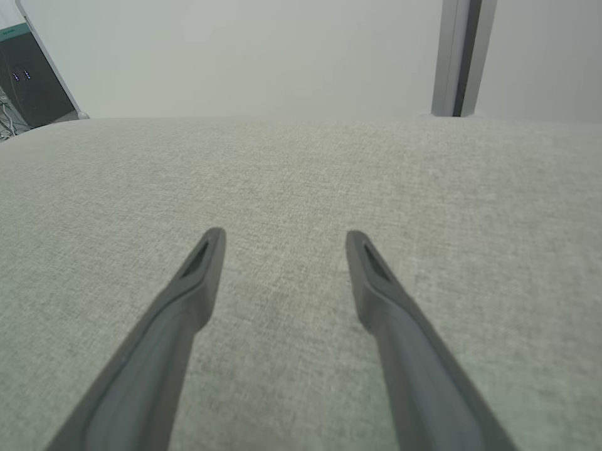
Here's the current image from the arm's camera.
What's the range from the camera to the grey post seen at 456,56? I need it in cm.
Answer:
45.6
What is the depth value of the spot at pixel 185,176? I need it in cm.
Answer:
22.3
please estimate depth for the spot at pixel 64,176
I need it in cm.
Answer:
25.5
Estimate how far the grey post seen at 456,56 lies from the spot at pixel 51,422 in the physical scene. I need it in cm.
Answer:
57.4
